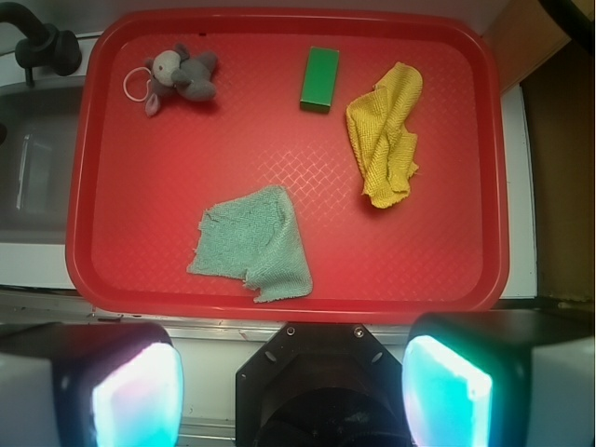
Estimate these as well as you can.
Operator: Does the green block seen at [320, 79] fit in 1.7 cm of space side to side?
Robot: no
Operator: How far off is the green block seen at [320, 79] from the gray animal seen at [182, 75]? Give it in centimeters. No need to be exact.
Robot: 13 cm
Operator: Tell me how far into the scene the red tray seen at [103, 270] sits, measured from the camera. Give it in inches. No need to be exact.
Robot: 12 in
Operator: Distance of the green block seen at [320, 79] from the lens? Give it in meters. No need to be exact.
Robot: 0.30 m
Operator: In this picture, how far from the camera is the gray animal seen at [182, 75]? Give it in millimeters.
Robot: 263 mm
